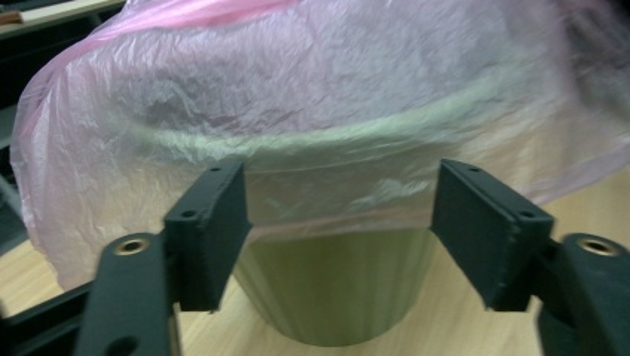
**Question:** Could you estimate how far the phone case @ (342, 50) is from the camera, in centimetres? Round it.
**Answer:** phone case not found

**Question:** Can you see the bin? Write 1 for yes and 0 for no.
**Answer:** 1

